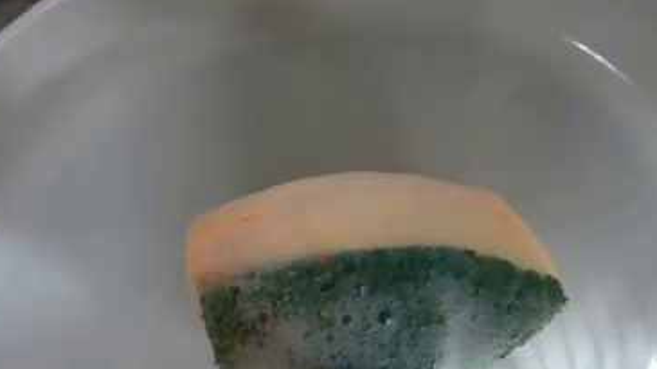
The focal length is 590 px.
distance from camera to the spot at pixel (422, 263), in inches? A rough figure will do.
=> 3
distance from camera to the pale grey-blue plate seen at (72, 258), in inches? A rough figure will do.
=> 5
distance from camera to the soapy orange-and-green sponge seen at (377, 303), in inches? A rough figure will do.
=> 3
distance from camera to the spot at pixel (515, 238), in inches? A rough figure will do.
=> 4
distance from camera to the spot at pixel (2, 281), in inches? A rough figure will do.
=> 4
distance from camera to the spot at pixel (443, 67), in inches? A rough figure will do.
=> 5
